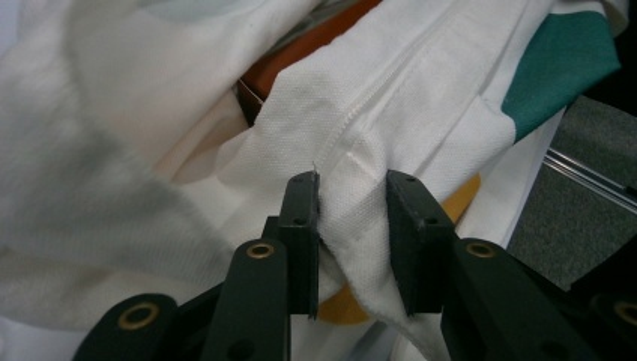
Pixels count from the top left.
Do you see a white cloth anywhere? Return a boolean. Answer: True
